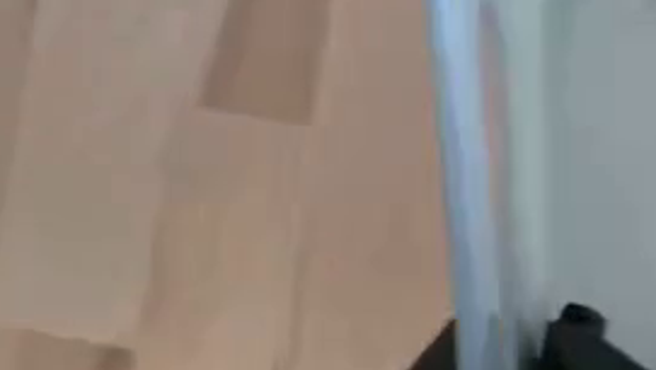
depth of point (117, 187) Approximately 227 mm
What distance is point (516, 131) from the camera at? Approximately 199 mm
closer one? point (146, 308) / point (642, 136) Point (642, 136)
